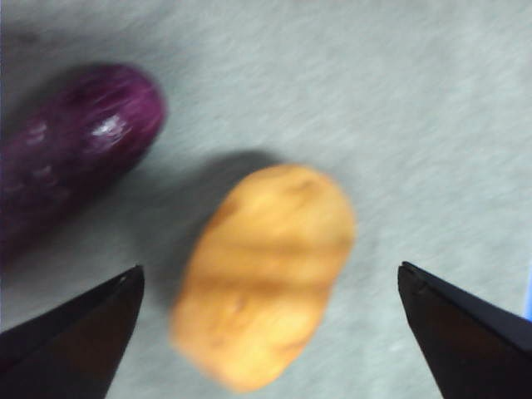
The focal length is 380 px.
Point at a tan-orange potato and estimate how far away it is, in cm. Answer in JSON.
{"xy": [264, 271], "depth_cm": 13.3}
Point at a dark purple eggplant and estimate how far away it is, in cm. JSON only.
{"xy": [71, 150], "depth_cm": 14.6}
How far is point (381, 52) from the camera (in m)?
0.18
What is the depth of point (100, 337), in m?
0.10
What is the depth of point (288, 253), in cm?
13.3
